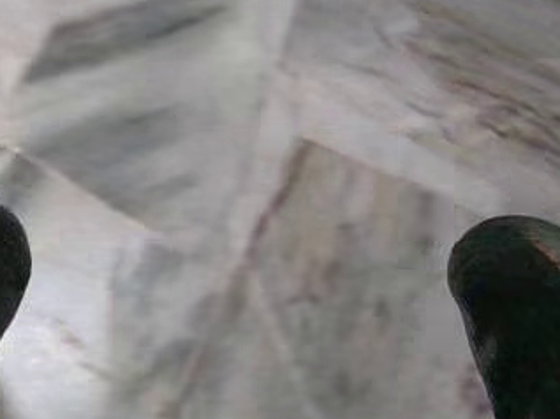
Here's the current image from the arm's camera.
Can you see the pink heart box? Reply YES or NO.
NO

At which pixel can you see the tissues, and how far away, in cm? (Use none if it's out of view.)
none

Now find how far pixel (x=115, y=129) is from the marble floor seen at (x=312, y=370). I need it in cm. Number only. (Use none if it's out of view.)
39.1

